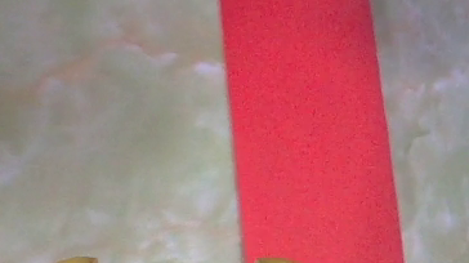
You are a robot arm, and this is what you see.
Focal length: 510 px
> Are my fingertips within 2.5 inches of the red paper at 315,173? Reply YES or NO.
NO
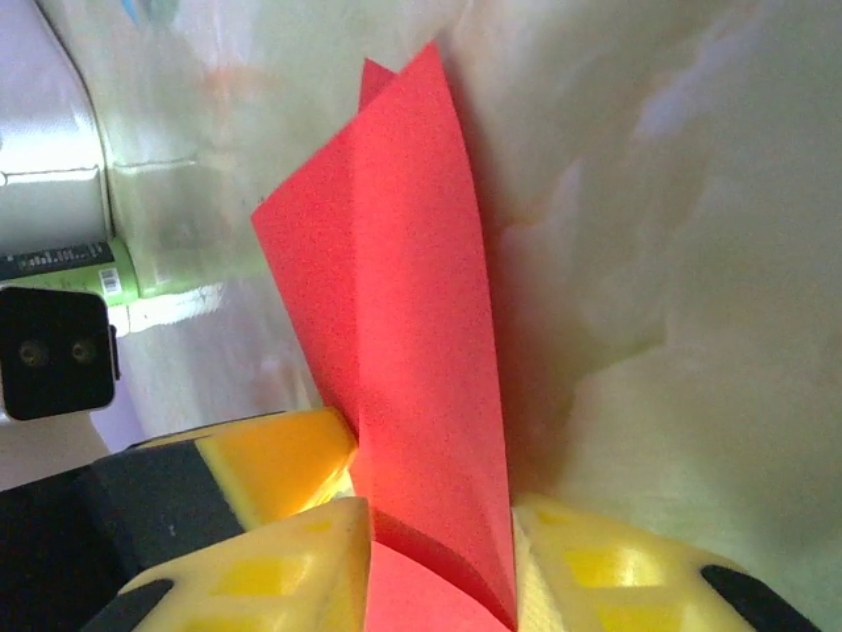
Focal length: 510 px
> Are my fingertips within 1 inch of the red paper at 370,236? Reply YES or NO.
NO
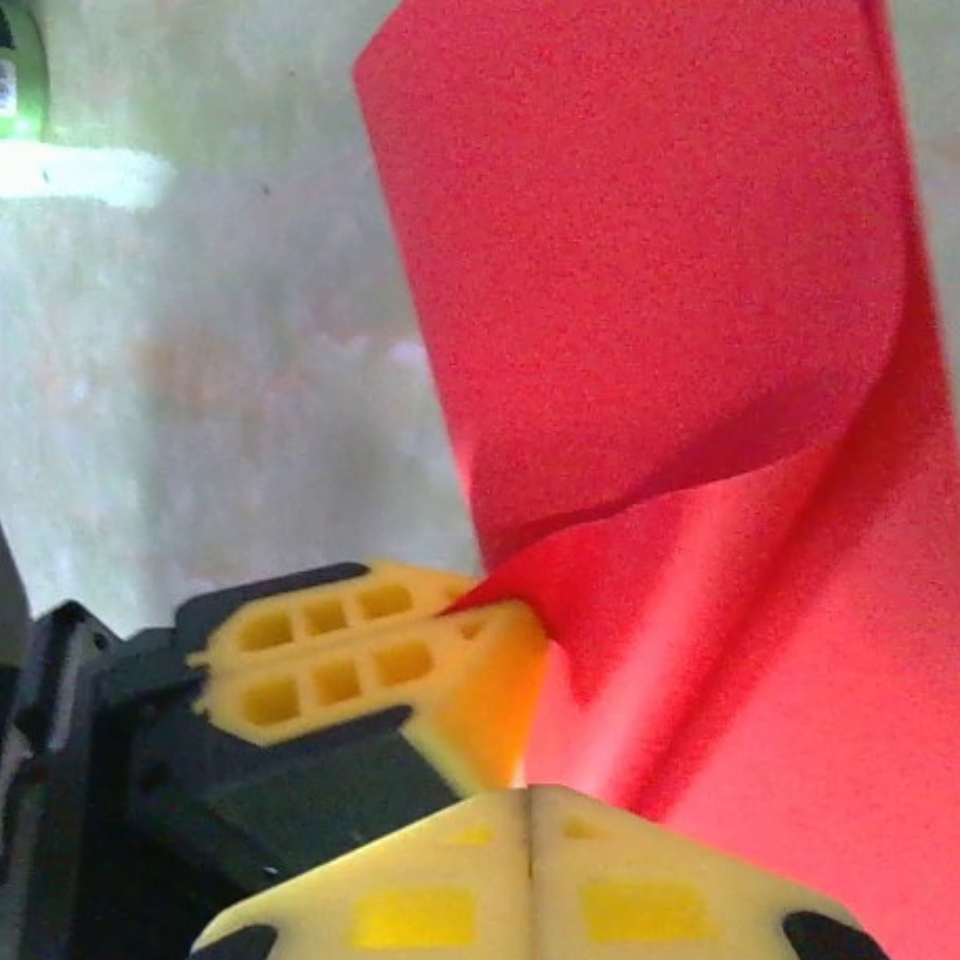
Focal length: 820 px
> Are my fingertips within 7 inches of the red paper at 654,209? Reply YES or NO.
YES
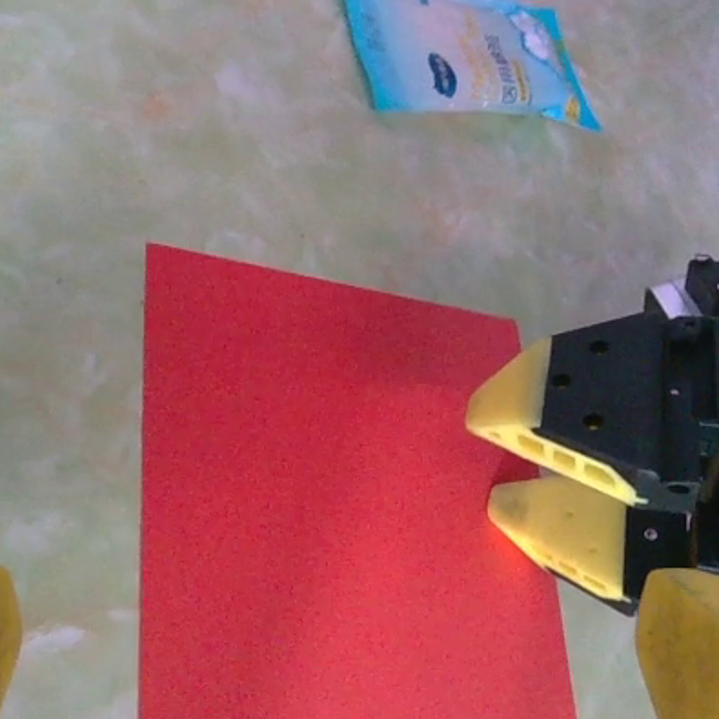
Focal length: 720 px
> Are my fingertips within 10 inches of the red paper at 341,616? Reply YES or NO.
YES
